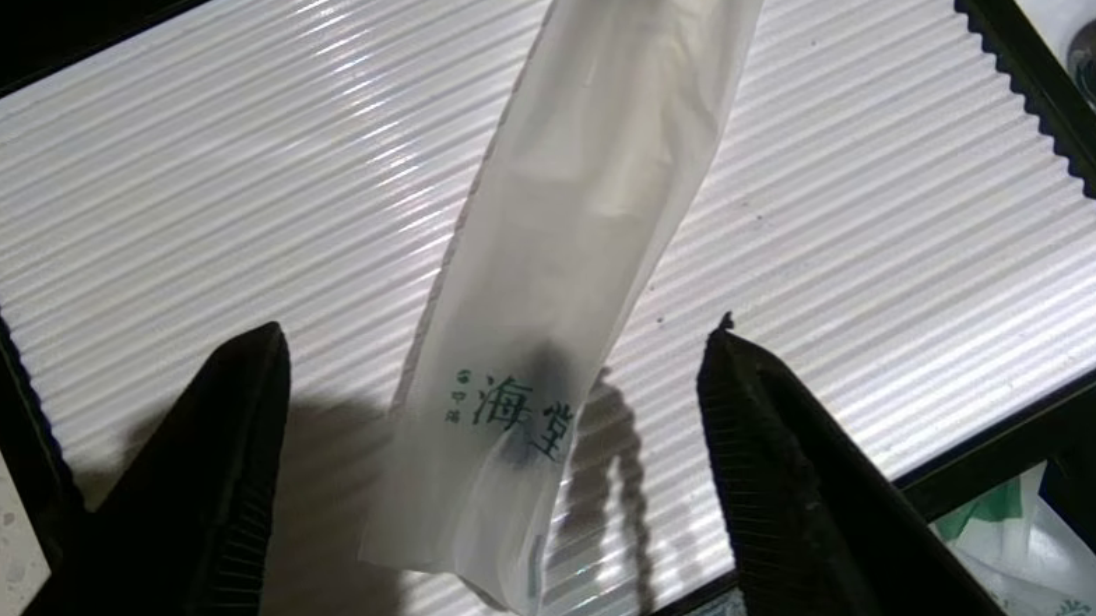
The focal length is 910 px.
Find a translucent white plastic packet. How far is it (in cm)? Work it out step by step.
Position in the image: (604, 147)
Opposite edges: (477, 183), (659, 253)
Apparent span = sqrt((659 - 477)^2 + (253 - 183)^2) = 195 px
Actual span: about 3.9 cm
Depth = focal length * actual span / apparent span = 910 * 3.9 / 195 = 18.2 cm
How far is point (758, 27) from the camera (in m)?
0.194
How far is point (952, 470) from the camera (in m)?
0.166
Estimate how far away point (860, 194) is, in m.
0.184
